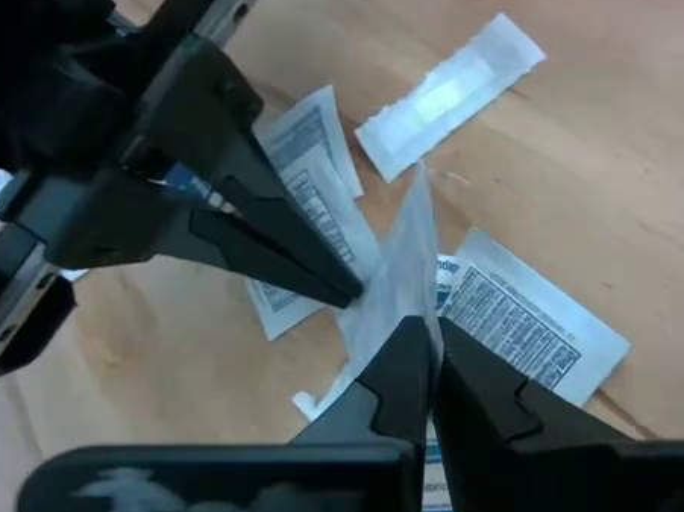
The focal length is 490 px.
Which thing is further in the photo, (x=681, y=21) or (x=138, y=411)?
(x=138, y=411)

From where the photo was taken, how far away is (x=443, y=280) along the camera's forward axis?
139 millimetres

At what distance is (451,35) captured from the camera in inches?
6.36

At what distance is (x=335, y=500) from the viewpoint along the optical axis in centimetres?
3.6

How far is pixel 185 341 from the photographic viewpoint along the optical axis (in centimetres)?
19.5

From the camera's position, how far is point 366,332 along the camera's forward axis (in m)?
0.15

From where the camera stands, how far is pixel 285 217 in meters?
0.14

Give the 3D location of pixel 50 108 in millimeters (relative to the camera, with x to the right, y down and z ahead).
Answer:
(-71, -36, 128)

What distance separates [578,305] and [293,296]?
92 millimetres

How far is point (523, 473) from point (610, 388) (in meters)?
0.07

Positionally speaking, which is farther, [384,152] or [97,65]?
[384,152]

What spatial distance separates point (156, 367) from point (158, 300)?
0.03 meters

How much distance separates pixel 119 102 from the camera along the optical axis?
13.2 centimetres

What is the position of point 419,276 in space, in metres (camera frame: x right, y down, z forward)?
(0.021, 0.006, 0.132)

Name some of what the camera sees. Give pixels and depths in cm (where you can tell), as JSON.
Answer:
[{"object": "thin white square paper packet", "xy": [396, 277], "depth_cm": 14.2}, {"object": "long clear-fronted strip", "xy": [449, 94]}]

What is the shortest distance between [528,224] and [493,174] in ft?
0.06

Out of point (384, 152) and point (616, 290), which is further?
point (384, 152)

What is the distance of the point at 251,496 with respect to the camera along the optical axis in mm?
36
